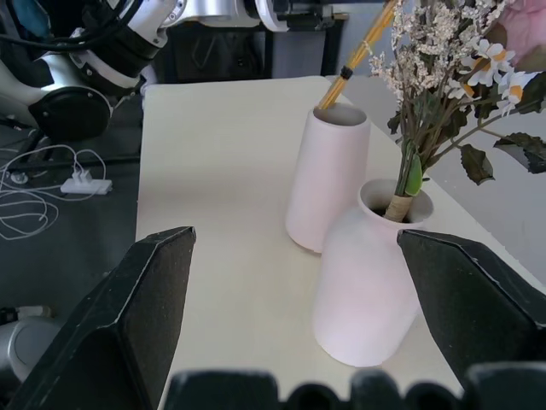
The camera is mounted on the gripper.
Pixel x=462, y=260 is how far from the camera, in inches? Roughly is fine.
3

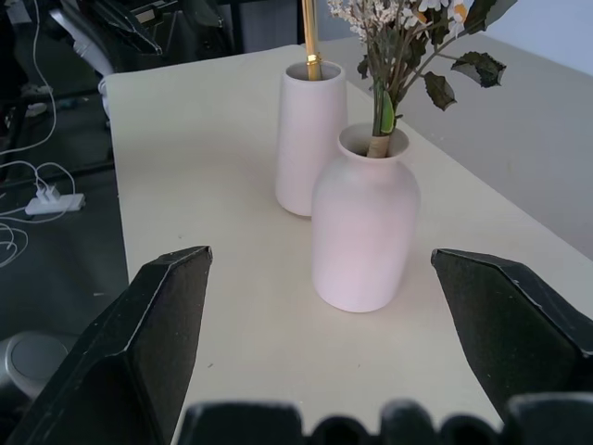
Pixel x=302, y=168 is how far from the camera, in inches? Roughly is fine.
14

